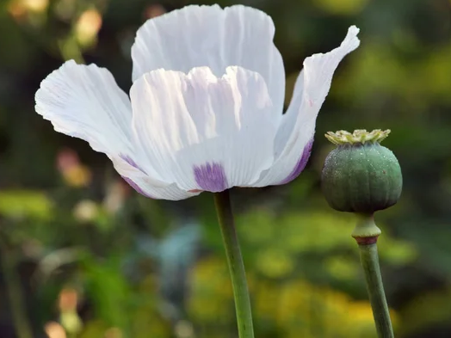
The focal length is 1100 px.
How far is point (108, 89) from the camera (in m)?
0.377
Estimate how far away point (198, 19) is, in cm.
39.8
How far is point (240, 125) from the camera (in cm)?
34.3
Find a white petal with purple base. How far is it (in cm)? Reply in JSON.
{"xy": [99, 120], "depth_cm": 36.3}
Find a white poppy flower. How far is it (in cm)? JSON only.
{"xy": [198, 103], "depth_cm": 34.8}
